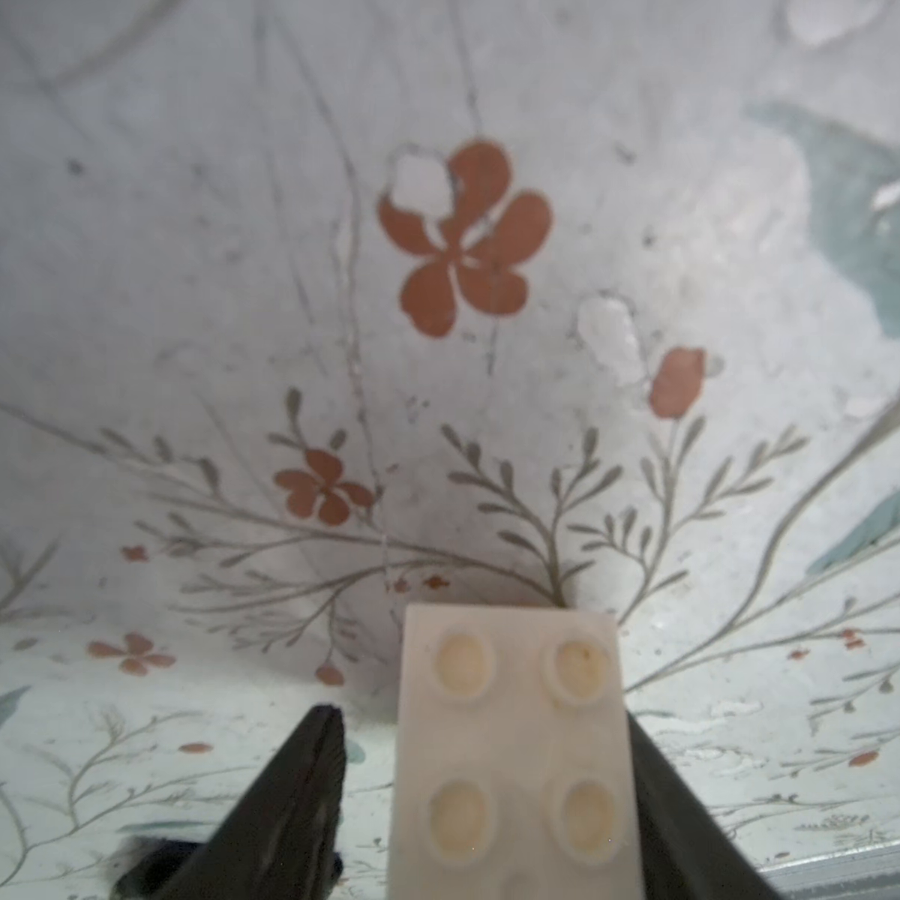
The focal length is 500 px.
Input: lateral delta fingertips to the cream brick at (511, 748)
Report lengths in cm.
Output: 0.4 right
